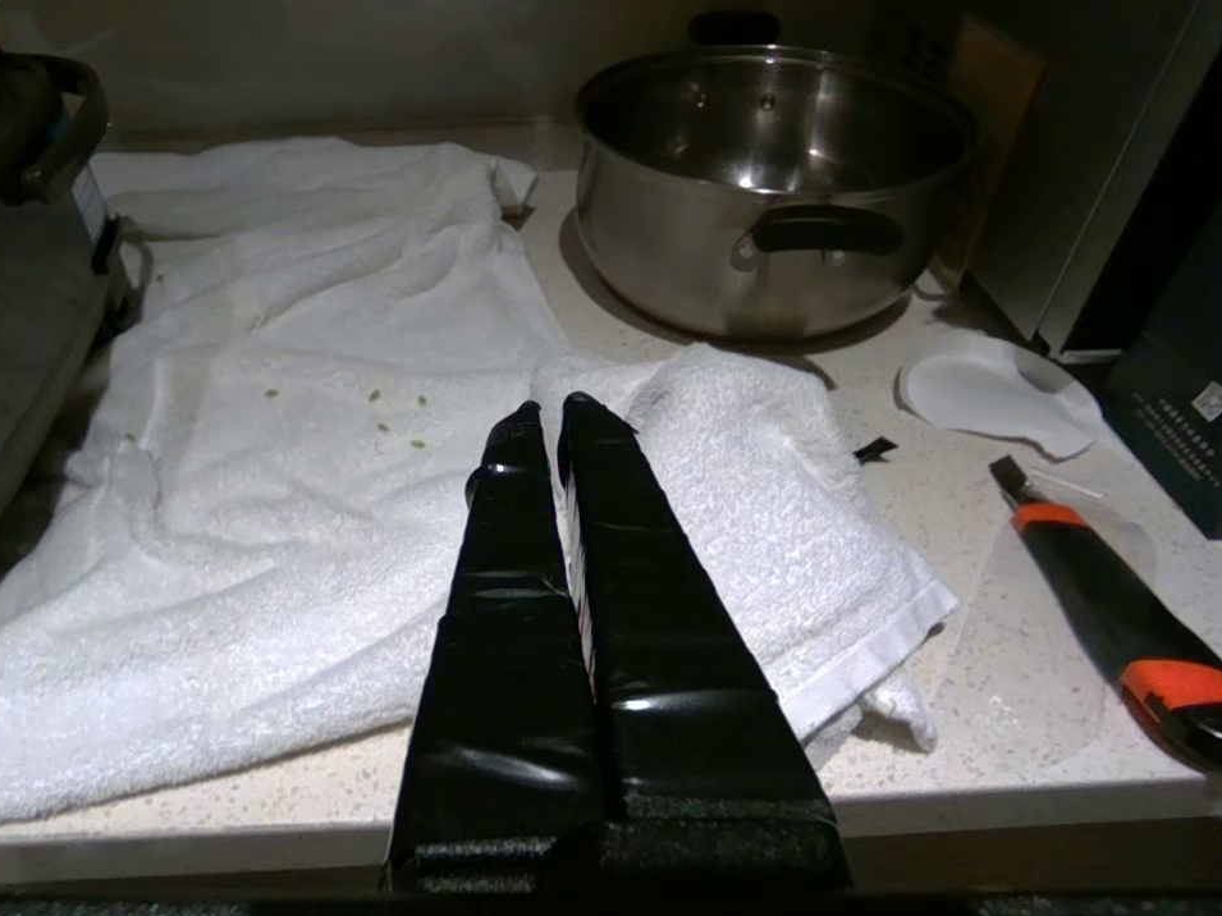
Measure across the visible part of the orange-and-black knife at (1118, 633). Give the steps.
Real size: about 4.1 cm
Endpoints: (1091, 659), (1157, 596)
Size in pixels = sqrt((1157 - 1091)^2 + (659 - 596)^2) = 91 px
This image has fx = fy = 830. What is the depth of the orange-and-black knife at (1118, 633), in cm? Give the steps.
Distance = focal length * real size / size in pixels = 830 * 4.1 / 91 = 37.4 cm
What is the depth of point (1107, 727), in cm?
34.2
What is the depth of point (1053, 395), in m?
0.505
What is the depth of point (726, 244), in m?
0.480
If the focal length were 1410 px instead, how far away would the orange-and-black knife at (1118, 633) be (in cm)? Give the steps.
Distance = focal length * real size / size in pixels = 1410 * 4.1 / 91 = 63.5 cm
